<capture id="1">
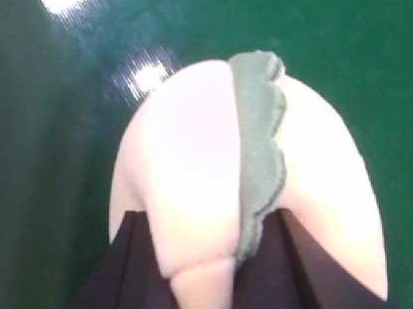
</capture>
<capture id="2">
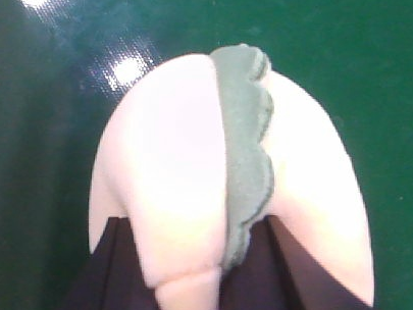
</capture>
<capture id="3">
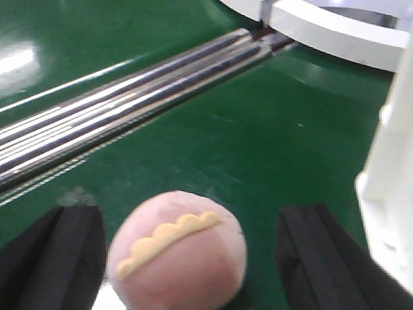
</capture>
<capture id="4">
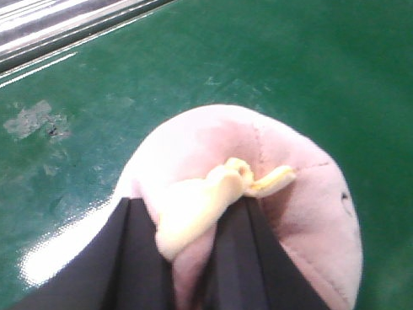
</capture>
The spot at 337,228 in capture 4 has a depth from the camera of 11.5 cm.
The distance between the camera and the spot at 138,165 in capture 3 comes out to 39.3 cm.
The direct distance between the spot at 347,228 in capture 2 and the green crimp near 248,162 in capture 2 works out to 4.0 cm.
